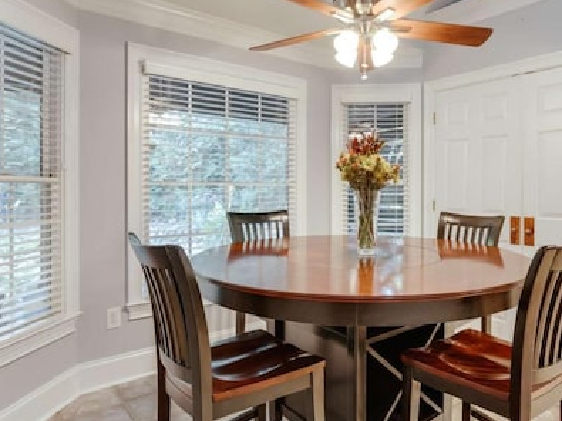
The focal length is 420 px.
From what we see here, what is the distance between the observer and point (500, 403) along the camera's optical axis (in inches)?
50.3

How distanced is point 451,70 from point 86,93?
271 cm

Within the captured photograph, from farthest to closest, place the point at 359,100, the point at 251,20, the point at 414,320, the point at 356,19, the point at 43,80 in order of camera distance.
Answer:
the point at 359,100
the point at 251,20
the point at 43,80
the point at 356,19
the point at 414,320

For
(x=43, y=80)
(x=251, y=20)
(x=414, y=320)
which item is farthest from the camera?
(x=251, y=20)

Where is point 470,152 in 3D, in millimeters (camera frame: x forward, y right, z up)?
(3238, 1536, 466)

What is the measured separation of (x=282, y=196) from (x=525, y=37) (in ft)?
7.35

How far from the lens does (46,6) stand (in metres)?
2.44

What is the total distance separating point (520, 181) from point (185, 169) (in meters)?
2.44

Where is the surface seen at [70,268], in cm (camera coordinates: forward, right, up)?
(266, -121, -33)

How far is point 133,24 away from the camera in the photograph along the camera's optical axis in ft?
9.33

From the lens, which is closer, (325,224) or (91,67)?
(91,67)

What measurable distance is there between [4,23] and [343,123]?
8.32 feet

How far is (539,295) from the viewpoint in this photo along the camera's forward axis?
120cm

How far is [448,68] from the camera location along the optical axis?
3.37 meters

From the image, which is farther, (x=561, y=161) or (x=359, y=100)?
(x=359, y=100)

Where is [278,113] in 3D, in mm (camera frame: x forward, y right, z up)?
(3592, -7, 829)

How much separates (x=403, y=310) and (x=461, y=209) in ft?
7.44

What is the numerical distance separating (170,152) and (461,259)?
208cm

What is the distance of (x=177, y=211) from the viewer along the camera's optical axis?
312cm

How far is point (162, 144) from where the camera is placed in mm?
3026

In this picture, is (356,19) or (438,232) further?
(438,232)

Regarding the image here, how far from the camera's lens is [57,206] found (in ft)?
8.53

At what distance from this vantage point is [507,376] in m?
1.38
